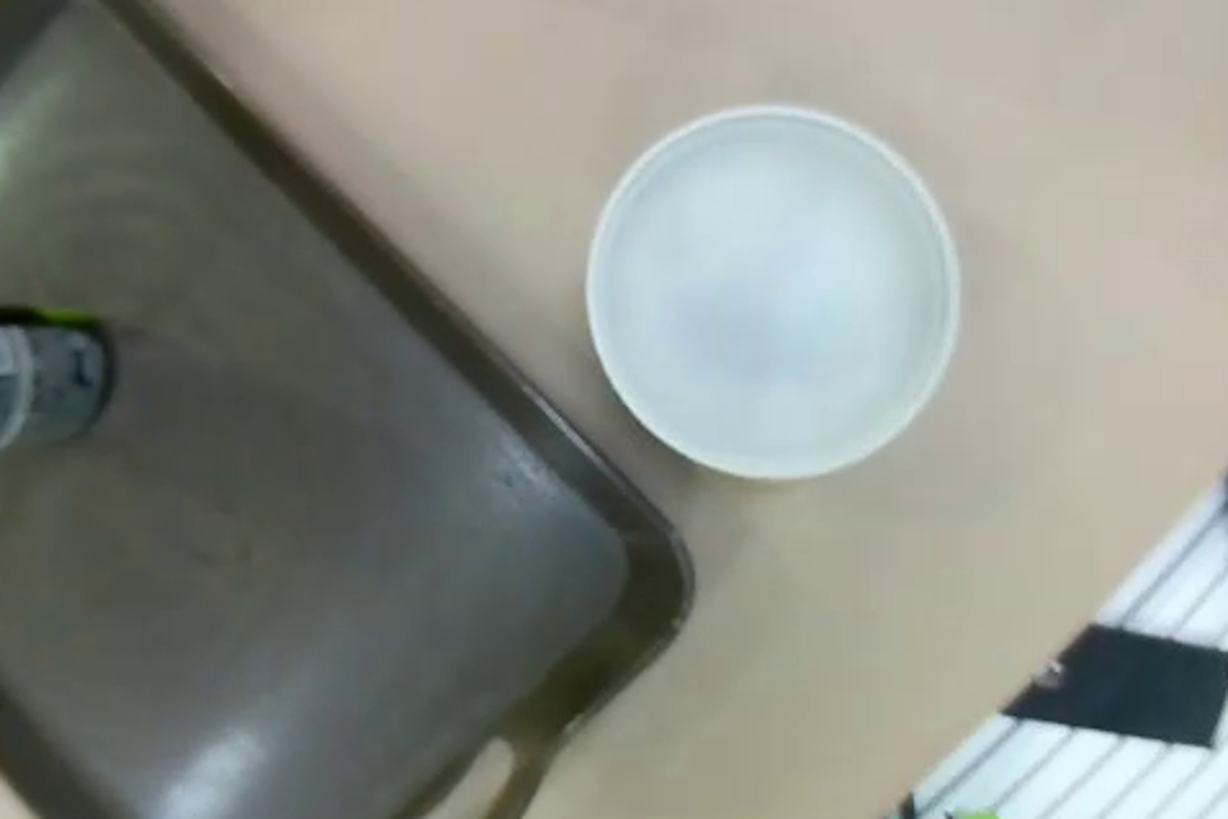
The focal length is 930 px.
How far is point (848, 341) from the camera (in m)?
0.310
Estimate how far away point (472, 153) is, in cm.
30.1
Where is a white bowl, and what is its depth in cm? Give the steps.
Location: (776, 274)
Edges: (588, 292), (958, 292)
Size in pixels = 958 - 588 = 370 px
True size: about 12.0 cm
Depth = focal length * true size / size in pixels = 930 * 12.0 / 370 = 30.2 cm
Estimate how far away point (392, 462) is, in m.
0.320
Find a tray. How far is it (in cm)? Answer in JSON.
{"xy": [328, 562], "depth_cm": 32.7}
